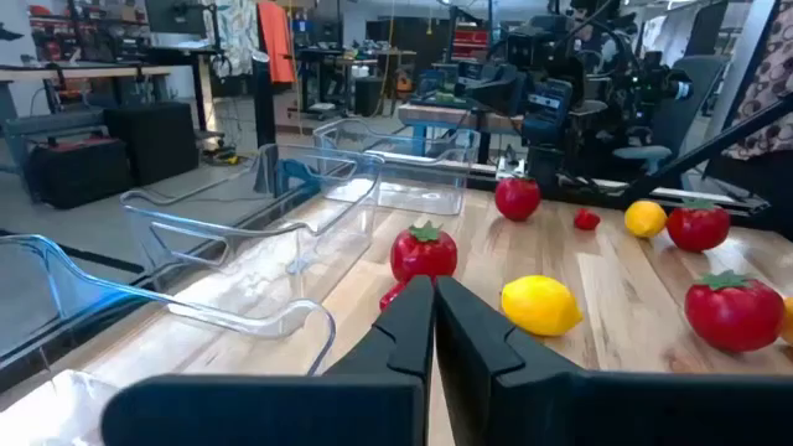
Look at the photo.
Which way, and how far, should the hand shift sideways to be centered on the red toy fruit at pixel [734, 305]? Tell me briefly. Around 10.5 inches to the right.
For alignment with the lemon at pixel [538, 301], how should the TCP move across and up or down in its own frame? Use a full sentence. Move the gripper 4.2 inches to the right and 4.8 inches down.
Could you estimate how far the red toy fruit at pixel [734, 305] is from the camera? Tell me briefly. About 12.9 inches.
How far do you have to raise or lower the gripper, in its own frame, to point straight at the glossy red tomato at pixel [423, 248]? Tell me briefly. Move the gripper 3.8 inches down.
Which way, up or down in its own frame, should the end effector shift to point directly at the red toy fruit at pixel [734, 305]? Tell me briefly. It's down.
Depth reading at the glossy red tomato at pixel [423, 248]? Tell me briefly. Roughly 15.3 inches.
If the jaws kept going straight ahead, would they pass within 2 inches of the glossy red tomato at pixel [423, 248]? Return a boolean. false
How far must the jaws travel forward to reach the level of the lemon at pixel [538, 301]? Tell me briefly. Roughly 8.0 inches.
